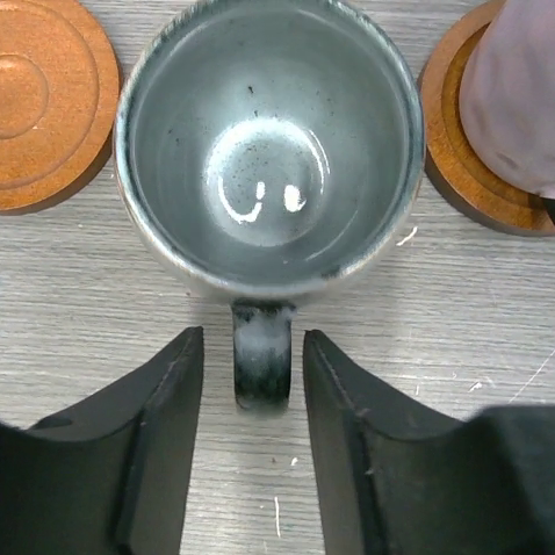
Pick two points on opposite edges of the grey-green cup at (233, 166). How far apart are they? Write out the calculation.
Real span ≈ 7.7 cm
Endpoints: (122, 95), (375, 258)
Span in the image = sqrt((375 - 122)^2 + (258 - 95)^2) = 301 px
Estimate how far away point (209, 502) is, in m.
0.199
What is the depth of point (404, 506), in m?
0.055
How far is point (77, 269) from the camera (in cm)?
20.9
